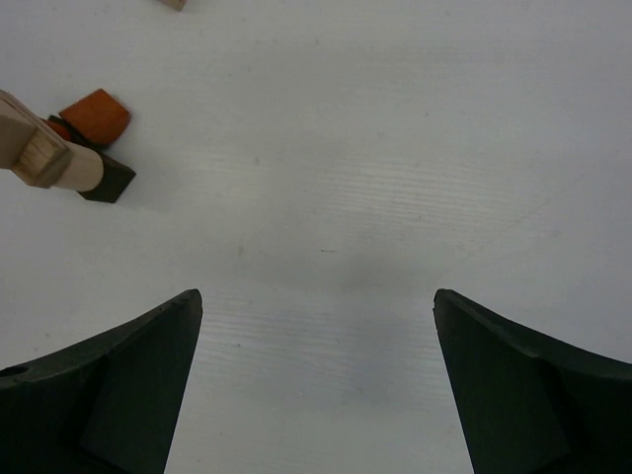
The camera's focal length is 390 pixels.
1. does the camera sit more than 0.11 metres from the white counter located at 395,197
yep
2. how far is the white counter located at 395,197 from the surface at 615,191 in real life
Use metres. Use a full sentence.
The direct distance between the surface at 615,191 and the white counter located at 395,197 works out to 0.14 metres.
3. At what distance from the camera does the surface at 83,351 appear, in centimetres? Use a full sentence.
In camera coordinates, the surface at 83,351 has a depth of 9 centimetres.
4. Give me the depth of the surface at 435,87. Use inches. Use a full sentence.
Along the camera's viewing axis, the surface at 435,87 is 10 inches out.
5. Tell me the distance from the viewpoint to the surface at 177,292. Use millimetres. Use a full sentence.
The surface at 177,292 has a depth from the camera of 282 millimetres.
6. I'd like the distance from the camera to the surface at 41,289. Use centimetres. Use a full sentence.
The z-distance from the camera to the surface at 41,289 is 29 centimetres.
